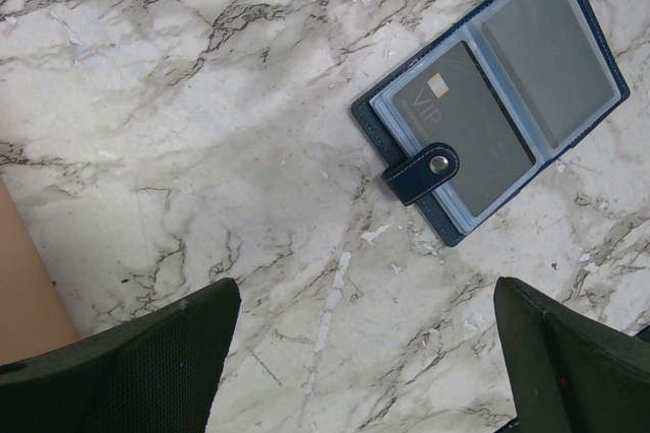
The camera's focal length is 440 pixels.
Operator: How far does the dark grey card at pixel (448, 102) sit from the gripper fingertips?
a: 14 centimeters
b: 28 centimeters
c: 20 centimeters
Robot: a: 14 centimeters
